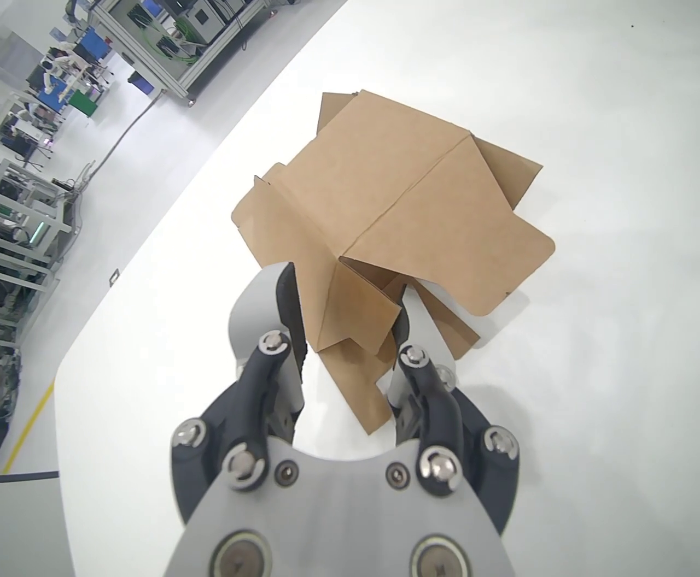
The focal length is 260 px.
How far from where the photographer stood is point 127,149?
2648 mm

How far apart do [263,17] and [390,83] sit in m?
3.186

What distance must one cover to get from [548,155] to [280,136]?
0.255 meters

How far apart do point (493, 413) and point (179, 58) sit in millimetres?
3127

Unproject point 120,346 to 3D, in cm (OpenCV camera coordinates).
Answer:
(-24.9, 6.2, 28.3)

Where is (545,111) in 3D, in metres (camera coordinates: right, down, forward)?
(0.134, -0.118, 0.160)

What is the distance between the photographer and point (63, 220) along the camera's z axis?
2682mm

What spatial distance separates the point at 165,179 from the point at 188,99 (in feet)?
2.891

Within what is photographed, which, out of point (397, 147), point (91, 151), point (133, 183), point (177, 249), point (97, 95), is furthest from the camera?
point (97, 95)

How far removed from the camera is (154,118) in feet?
8.417

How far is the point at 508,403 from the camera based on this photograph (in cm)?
11.8

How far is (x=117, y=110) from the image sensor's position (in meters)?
3.534

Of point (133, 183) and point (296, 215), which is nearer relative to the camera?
point (296, 215)

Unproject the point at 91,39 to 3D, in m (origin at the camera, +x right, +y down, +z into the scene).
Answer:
(-4.715, -4.751, 4.201)

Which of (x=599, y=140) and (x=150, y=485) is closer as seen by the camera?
(x=599, y=140)

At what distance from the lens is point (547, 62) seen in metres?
0.171

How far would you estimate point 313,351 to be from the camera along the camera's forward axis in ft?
0.545

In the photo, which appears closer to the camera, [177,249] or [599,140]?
[599,140]

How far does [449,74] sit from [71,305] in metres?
3.054

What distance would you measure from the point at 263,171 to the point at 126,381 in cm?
25.9

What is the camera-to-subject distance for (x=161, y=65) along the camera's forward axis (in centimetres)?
196.8

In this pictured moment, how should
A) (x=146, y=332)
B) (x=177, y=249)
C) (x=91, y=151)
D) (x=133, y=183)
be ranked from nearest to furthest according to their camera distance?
1. (x=146, y=332)
2. (x=177, y=249)
3. (x=133, y=183)
4. (x=91, y=151)

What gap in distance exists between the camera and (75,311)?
6.589 ft
